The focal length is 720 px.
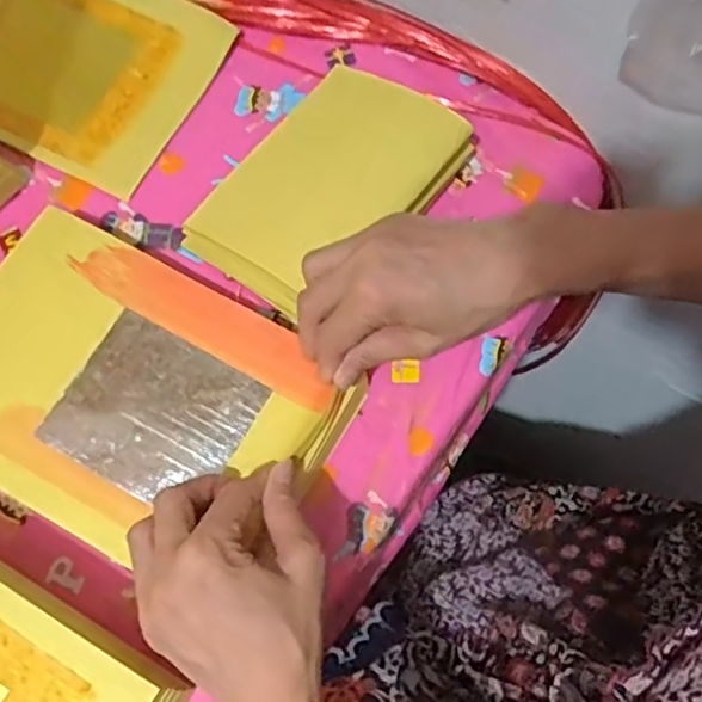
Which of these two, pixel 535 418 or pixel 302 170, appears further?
pixel 535 418

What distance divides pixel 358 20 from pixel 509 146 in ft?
0.481

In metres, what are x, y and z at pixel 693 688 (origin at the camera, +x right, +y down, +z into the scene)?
(0.140, 0.138, 0.293)

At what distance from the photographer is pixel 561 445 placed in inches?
42.40

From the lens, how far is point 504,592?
0.516m

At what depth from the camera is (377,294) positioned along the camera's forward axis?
351 mm

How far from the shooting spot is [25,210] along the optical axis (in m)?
0.497

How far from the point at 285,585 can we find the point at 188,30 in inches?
16.26

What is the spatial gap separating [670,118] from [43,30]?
45.6cm

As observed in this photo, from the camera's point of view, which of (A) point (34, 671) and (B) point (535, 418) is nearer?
(A) point (34, 671)

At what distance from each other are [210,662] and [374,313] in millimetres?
178

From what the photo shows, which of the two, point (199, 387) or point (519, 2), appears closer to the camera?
point (199, 387)

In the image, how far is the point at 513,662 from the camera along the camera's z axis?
46.0 cm

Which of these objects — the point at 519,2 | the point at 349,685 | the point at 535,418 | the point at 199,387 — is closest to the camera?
the point at 199,387

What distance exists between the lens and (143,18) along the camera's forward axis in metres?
0.536

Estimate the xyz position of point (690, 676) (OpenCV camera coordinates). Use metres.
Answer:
(0.142, 0.136, 0.299)

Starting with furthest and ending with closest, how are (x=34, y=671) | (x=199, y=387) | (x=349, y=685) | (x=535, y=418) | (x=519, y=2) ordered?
(x=535, y=418) > (x=349, y=685) > (x=519, y=2) > (x=199, y=387) > (x=34, y=671)

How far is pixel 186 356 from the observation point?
432mm

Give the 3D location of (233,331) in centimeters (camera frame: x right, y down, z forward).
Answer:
(-7.2, -1.2, 43.6)

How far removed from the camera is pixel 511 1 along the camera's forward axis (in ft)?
1.584

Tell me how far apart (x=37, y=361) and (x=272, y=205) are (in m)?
0.174

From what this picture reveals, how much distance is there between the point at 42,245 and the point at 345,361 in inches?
8.33

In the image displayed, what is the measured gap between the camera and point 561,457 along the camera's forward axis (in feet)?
3.652
